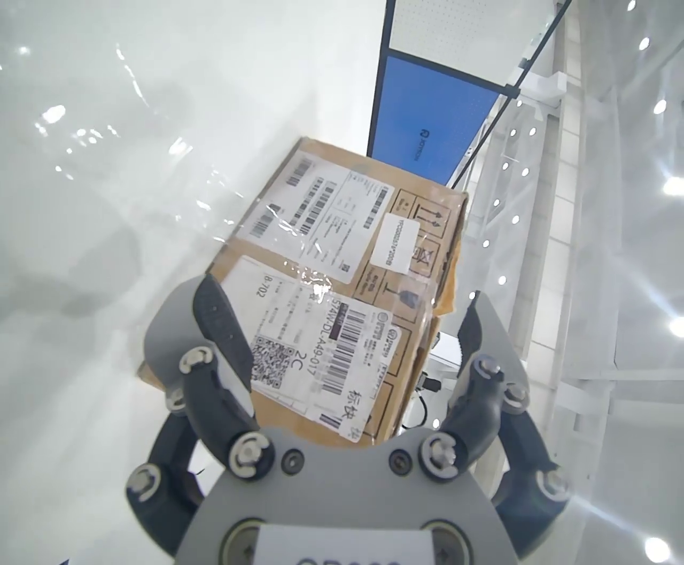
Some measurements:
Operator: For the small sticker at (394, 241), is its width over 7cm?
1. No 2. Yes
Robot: 1.
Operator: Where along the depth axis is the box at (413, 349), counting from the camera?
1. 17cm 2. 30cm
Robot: 1.
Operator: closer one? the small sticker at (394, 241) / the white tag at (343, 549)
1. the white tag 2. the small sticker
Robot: 1.
